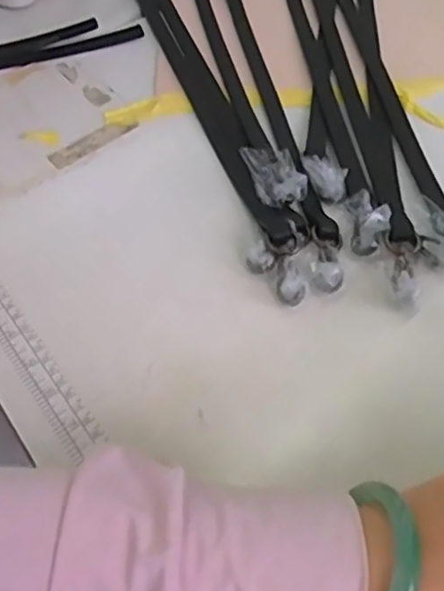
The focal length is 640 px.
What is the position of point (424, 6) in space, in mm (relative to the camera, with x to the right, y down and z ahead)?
(210, -298, 633)

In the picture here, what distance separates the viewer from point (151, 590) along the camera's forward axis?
27.7cm

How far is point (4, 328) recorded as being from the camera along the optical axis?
406 mm

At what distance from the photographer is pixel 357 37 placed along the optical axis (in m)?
0.591

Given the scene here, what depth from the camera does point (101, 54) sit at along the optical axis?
583 millimetres

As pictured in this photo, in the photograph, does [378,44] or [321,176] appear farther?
[378,44]

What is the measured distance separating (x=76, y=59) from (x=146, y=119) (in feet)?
0.401

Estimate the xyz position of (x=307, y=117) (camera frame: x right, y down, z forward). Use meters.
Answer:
(0.073, -0.152, 0.529)

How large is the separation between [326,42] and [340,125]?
5.07 inches

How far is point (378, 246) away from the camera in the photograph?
43.3 cm

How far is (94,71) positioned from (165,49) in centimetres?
7.6

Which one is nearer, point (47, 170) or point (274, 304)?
point (274, 304)

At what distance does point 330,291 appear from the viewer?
1.362 feet

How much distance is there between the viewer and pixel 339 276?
0.413 meters

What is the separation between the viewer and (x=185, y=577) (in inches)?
10.87

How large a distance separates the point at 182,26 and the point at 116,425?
42.5 centimetres

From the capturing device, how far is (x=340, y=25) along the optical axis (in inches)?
23.85

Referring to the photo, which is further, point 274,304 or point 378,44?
point 378,44

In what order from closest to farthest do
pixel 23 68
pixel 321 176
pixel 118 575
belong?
pixel 118 575 < pixel 321 176 < pixel 23 68

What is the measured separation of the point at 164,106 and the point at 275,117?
0.097 meters

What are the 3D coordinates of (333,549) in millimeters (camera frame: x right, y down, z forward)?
(45, 103, 285)

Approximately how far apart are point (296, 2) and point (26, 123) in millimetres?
316

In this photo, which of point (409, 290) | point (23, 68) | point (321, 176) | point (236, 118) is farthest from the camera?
point (23, 68)
